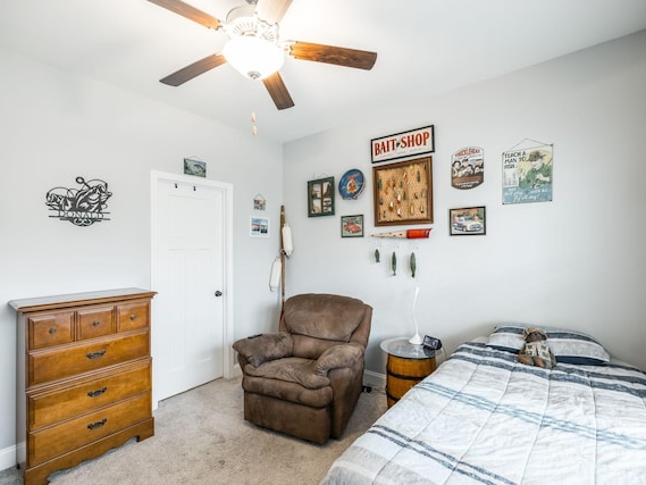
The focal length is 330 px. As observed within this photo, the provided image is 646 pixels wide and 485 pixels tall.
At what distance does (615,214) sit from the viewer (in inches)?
84.2

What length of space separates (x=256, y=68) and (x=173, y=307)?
8.04ft

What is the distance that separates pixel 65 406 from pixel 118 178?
1.69 meters

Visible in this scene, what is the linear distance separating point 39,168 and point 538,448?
330 cm

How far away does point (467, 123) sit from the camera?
2.76m

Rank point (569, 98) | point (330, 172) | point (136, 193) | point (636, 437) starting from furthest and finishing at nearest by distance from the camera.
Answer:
point (330, 172)
point (136, 193)
point (569, 98)
point (636, 437)

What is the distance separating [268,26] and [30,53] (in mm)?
1925

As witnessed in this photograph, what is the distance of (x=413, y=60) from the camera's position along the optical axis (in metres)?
2.35

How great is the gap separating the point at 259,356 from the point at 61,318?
1333 millimetres

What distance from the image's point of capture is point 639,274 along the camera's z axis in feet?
6.78

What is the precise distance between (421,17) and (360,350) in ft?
7.36

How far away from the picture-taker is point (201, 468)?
211 cm

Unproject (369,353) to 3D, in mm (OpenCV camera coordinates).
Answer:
(484, 1149, 3348)

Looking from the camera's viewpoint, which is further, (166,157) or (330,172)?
(330,172)

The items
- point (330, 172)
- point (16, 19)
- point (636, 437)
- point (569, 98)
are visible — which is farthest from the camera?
point (330, 172)

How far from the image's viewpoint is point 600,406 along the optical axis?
1.46 m

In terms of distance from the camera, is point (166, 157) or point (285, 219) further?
point (285, 219)

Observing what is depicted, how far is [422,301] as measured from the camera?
9.82 ft

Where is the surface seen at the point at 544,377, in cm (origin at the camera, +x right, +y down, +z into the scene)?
(124, 76, 179)

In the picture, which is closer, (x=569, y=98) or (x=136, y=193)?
(x=569, y=98)

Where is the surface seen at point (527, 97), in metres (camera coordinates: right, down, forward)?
(1.58, -1.12, 2.47)

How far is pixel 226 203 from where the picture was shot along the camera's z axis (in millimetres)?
3559

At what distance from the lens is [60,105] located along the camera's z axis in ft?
8.08
